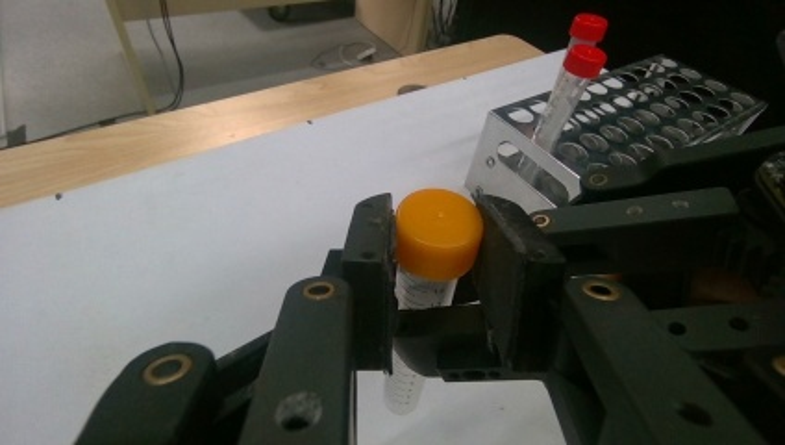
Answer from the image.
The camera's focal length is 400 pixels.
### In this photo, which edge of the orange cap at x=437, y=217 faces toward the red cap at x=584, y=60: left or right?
Right.

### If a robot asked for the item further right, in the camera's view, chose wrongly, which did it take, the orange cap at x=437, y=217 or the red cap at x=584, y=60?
The orange cap.

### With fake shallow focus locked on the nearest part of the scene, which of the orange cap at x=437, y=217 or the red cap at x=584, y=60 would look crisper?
The orange cap.

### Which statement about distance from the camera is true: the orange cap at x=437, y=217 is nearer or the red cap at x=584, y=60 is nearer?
The orange cap is nearer.

